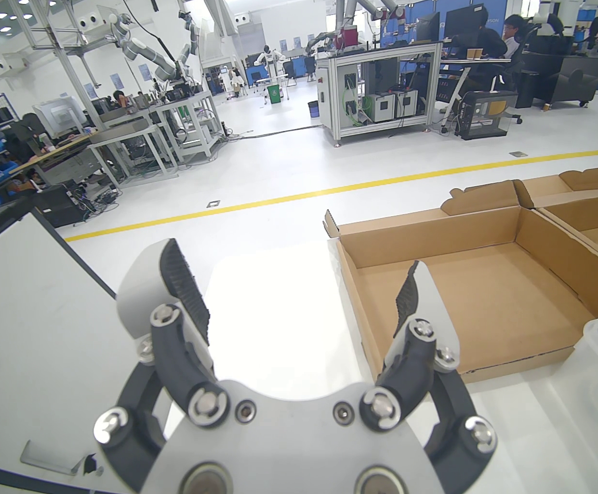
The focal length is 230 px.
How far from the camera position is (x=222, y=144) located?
3825 mm

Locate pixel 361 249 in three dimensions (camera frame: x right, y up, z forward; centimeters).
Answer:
(10.6, -0.5, 39.5)

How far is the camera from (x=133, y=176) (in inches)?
132.52

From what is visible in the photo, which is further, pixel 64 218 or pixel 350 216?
pixel 64 218

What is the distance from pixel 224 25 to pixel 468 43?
5.554 m

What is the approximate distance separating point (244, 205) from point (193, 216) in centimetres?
50.4

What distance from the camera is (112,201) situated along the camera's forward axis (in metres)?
2.861

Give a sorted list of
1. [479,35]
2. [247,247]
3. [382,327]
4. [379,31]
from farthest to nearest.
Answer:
[379,31], [479,35], [247,247], [382,327]

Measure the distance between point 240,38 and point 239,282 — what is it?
7464mm

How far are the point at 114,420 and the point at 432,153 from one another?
2872 millimetres

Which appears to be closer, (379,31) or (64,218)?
(64,218)

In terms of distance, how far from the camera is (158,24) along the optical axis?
3.669 m

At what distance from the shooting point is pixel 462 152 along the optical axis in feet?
7.376

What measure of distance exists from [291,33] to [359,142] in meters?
4.351

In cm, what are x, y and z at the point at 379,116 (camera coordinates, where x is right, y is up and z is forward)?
(95.4, 153.9, 272.7)

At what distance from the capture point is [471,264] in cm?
37.3

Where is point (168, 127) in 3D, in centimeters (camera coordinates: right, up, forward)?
(-184.9, 170.3, 317.8)

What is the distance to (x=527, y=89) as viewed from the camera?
9.464 ft

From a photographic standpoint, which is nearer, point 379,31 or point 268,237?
point 268,237

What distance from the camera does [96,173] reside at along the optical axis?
3.430 m

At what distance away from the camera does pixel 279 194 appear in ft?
7.227

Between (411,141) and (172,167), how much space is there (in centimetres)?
326.4

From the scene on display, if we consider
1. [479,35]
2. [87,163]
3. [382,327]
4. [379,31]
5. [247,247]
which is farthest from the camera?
[87,163]
